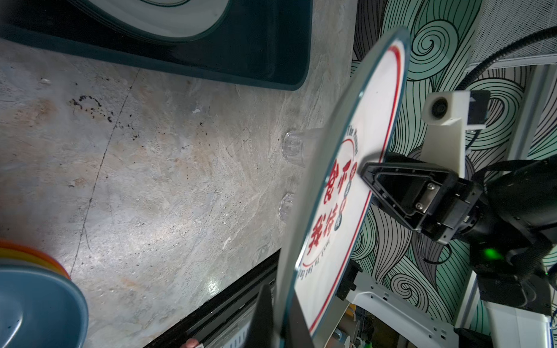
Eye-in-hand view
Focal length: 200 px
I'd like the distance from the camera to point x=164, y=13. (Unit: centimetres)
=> Close to 19 cm.
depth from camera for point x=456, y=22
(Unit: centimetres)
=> Maybe 53 cm.
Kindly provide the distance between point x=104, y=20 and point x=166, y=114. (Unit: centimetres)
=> Looks like 9 cm.
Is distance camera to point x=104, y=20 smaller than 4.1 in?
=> No.
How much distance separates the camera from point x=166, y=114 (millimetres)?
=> 237 mm.
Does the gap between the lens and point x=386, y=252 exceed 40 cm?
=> Yes.
